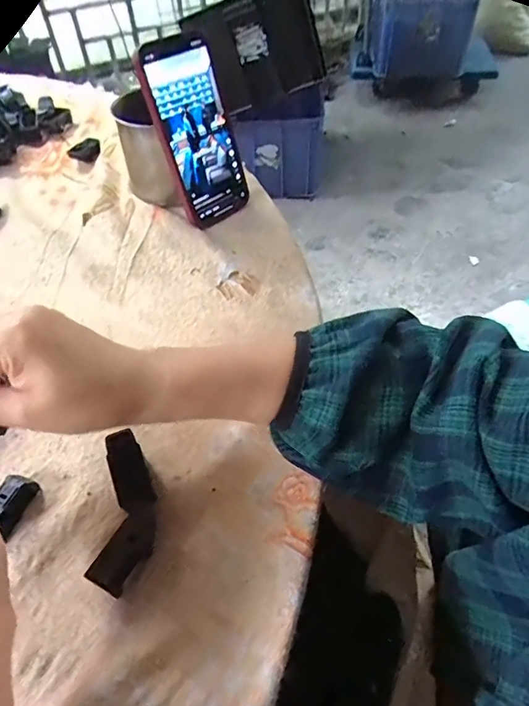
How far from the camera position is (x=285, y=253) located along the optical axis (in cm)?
45.2

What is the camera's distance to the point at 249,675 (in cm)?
24.4

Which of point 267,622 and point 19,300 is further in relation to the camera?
point 19,300

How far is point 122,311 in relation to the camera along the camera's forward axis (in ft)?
1.348

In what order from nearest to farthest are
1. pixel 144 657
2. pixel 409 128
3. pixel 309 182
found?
pixel 144 657, pixel 309 182, pixel 409 128

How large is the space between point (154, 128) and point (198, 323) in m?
0.193

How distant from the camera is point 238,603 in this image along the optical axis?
10.43 inches

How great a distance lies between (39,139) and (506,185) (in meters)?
1.985

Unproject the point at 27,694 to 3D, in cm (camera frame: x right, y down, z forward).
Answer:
(-12.1, 17.5, 24.0)

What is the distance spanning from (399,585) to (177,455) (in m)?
0.335

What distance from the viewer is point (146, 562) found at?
0.913 feet

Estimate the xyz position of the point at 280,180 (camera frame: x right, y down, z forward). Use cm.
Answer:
(6.9, -72.2, 197.2)

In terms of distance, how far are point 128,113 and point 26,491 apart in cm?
35.5

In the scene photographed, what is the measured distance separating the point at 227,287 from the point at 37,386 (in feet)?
0.724

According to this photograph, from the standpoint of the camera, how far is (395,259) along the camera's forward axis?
1731mm

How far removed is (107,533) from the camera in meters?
0.291

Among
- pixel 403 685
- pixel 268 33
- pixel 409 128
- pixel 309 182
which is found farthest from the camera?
pixel 409 128

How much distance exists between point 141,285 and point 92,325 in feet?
0.193

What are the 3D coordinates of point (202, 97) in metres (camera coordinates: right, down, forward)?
(-0.058, -0.239, 0.440)

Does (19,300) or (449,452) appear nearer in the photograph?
(449,452)

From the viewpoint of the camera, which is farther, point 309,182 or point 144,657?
point 309,182

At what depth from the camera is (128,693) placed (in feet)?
0.766

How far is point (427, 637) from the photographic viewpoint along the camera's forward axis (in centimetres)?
39.9
